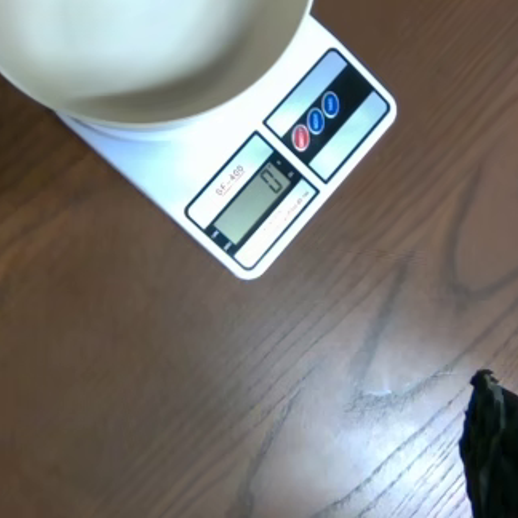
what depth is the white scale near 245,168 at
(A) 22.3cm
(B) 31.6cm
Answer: (B)
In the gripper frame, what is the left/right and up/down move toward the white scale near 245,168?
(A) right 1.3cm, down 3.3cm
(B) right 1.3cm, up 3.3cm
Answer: (A)
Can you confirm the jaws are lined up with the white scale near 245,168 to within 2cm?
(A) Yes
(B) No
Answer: (B)
